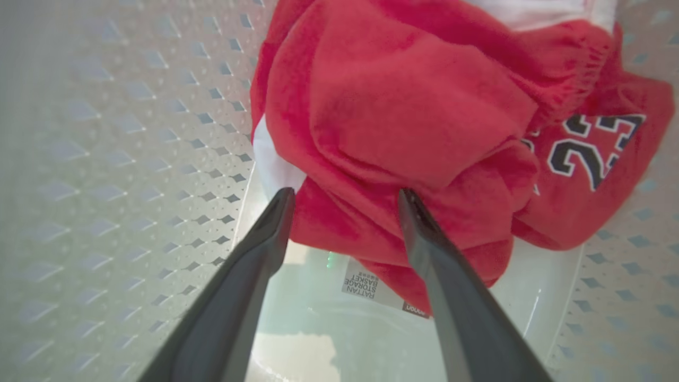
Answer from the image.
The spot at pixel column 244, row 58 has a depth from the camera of 11.5 centimetres.
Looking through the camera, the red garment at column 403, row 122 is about 9.2 centimetres away.
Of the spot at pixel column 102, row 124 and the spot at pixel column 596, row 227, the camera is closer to the spot at pixel column 102, row 124.
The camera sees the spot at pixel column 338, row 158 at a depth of 10.2 centimetres.
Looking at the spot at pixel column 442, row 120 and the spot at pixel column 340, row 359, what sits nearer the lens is the spot at pixel column 442, row 120.
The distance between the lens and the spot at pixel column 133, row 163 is 8.4 centimetres.
